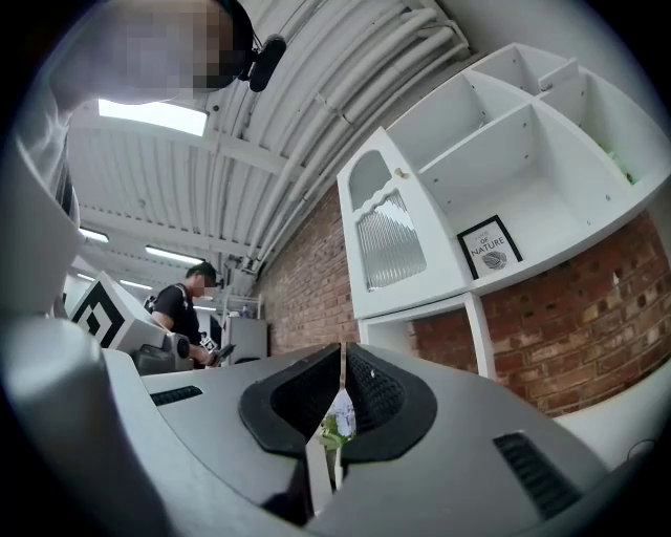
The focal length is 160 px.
Prompt: How far is the spot at 290,312 from where the picture was taken?
Response: 1.58 m

Prompt: How far from the camera would you say the spot at 333,241 is?
Response: 1.19 m

Prompt: What's the distance from my viewpoint to the spot at 421,264?
Response: 0.31 m

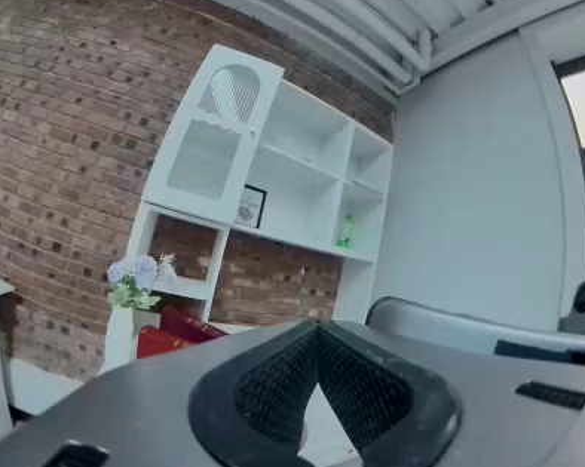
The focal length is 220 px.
Prompt: How far is the spot at 443,174 from where the picture was taken?
Response: 1.11 m

Prompt: How far from the camera would you say the spot at 165,224 is?
Response: 0.91 m

Prompt: What's the distance from my viewpoint to the spot at 357,263?
Response: 1.14 m

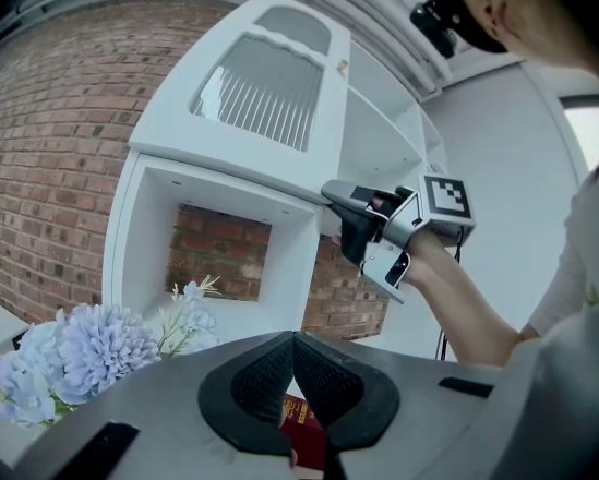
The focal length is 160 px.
Prompt: How far is the spot at 301,243 from where the picture was taken?
Response: 0.28 m

Prompt: How far from the camera would you say the spot at 275,189 is?
Response: 0.23 m

Prompt: What's the distance from my viewpoint to the spot at 379,205?
Response: 0.20 m

